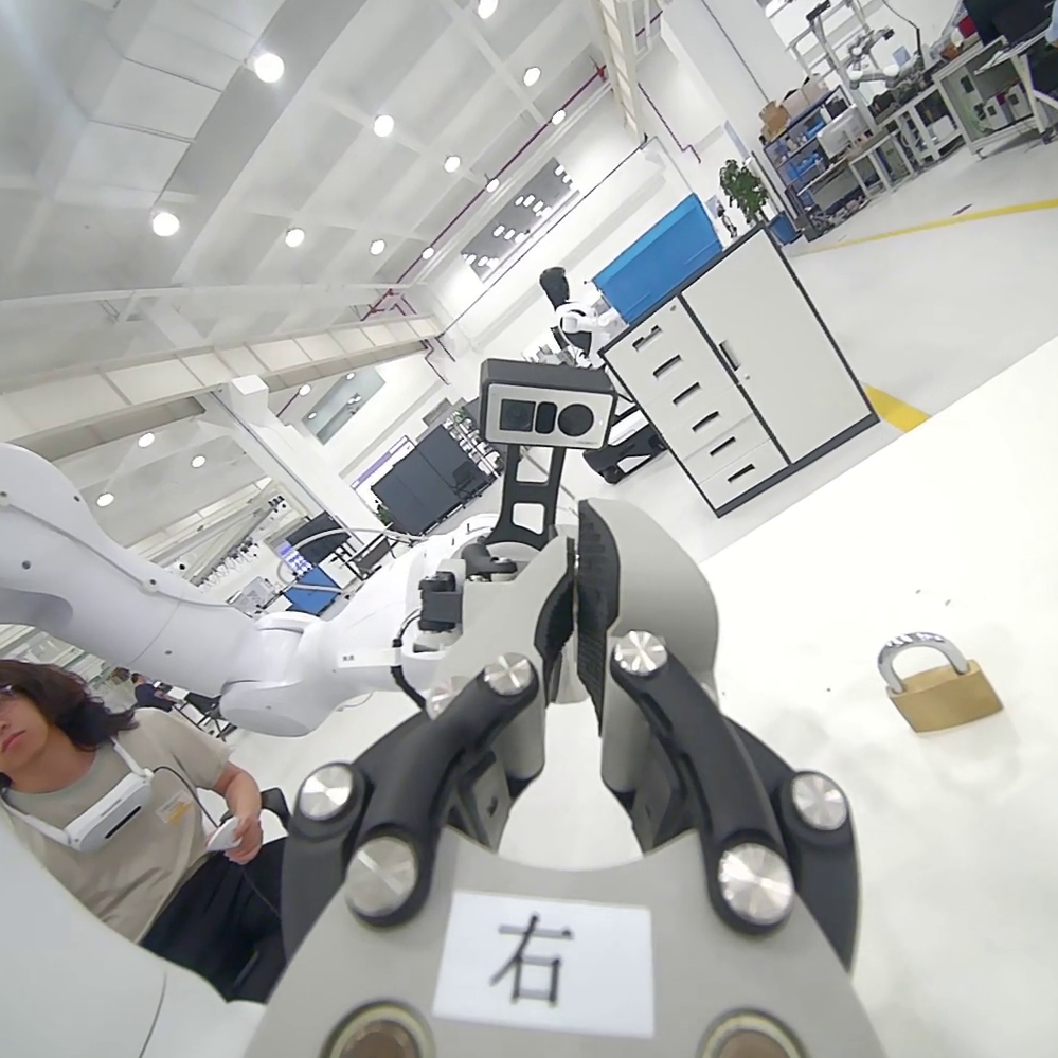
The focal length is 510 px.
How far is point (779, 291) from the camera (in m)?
1.51
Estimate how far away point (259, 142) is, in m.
3.38
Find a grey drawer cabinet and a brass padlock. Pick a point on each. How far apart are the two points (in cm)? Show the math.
Grey drawer cabinet: at (733, 392), depth ≈ 162.1 cm
Brass padlock: at (939, 689), depth ≈ 23.9 cm
Offset across the image ≈ 63.7 cm
Depth offset = 162.1 − 23.9 = 138.2 cm
Straight-line distance = √(offset across the image² + depth offset²) = √(63.7² + 138.2²) = 152.2 cm
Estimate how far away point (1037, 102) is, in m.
2.65
